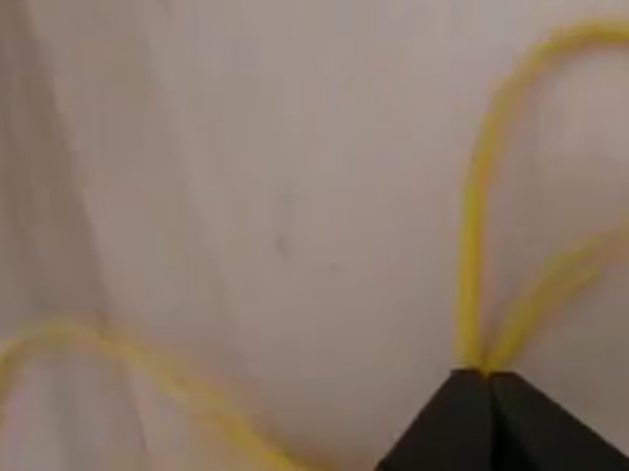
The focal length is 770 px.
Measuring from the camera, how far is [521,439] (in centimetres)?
7.8

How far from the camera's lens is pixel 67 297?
0.424 ft

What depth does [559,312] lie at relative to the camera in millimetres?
104

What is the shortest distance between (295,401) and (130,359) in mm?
28

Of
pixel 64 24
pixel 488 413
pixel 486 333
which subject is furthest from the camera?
pixel 64 24

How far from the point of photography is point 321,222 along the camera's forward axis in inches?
4.55

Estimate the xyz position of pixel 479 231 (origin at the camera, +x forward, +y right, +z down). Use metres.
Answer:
(0.108, 0.024, 0.000)

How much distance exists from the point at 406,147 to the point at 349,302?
2.4cm

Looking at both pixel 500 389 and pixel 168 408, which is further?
pixel 168 408

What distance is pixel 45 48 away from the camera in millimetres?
130

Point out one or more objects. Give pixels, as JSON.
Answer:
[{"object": "thin yellow rubber band", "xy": [590, 158]}]

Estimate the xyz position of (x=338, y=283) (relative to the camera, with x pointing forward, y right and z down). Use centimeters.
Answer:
(11.5, 0.4, 0.7)

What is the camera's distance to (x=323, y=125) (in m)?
0.116

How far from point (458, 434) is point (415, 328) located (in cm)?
3.1

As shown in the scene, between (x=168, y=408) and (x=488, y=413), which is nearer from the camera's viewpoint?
(x=488, y=413)

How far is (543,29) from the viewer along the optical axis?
0.105 m

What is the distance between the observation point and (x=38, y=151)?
13.1 centimetres

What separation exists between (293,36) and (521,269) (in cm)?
4.9
